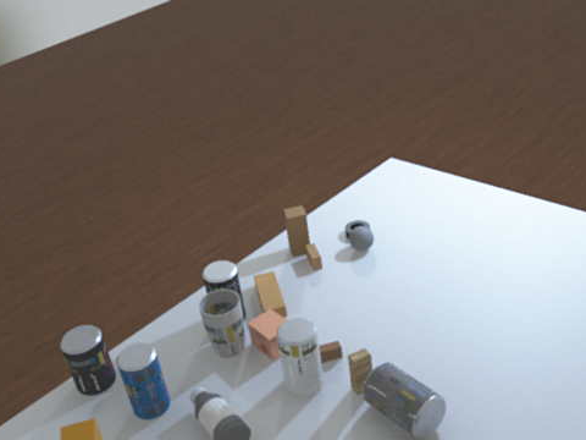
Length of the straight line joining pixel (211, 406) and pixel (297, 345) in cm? ~17 cm.
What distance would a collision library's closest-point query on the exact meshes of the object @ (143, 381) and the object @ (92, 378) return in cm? ~7 cm.
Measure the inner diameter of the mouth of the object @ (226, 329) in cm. ~7 cm.
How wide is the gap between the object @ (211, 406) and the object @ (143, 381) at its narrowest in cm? ~4 cm.
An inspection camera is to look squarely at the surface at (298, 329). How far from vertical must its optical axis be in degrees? ~0°.
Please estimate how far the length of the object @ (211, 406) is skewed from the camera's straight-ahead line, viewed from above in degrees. ~32°.
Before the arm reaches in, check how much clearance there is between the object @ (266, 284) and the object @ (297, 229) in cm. ~9 cm.
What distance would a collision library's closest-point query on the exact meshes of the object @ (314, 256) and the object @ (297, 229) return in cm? ~1 cm.
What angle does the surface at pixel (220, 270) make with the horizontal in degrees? ~0°.
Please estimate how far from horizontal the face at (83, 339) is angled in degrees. ~0°.
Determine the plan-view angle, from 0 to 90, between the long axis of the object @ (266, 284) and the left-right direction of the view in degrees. ~78°.
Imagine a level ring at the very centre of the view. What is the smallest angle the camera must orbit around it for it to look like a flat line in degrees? ~32°.
